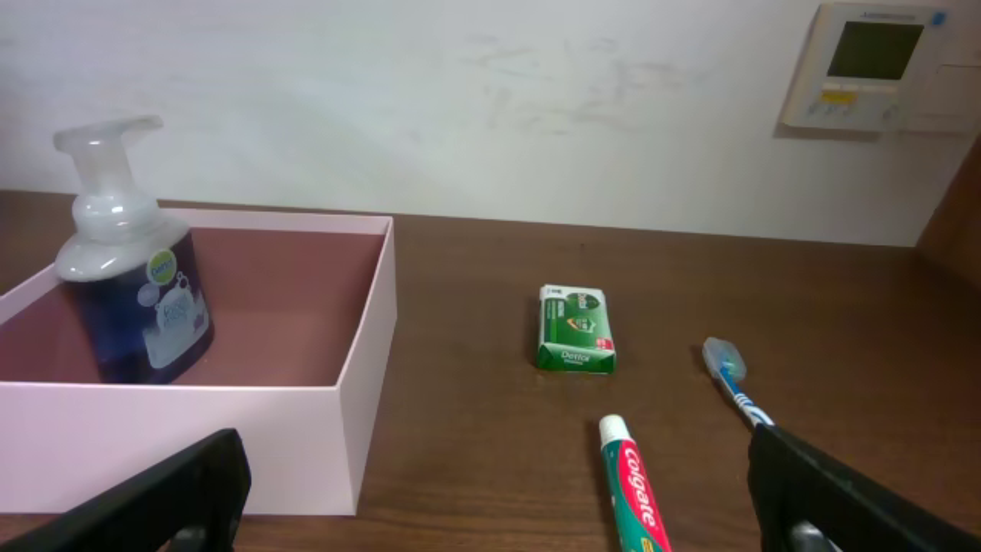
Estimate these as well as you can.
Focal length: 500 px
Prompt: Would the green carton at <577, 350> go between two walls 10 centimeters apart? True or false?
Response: True

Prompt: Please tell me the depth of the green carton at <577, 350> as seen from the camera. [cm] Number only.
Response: 36.5

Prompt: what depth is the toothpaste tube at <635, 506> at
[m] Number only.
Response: 0.258

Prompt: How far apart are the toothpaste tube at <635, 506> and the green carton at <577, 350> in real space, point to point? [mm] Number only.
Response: 126

